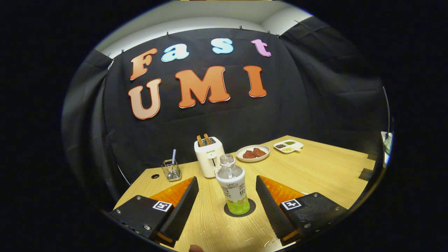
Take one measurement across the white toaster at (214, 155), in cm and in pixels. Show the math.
Real span: about 10.8 cm
Endpoints: (198, 161), (224, 152)
Span in pixels = sqrt((224 - 198)^2 + (161 - 152)^2) = 28 px
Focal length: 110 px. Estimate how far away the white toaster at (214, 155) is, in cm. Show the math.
Distance = focal length * real span / span in pixels = 110 * 10.8 / 28 = 42.4 cm
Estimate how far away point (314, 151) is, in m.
0.44
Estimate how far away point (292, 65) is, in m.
0.83
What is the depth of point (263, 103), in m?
0.78
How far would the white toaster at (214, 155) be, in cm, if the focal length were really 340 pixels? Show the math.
Distance = focal length * real span / span in pixels = 340 * 10.8 / 28 = 131.1 cm
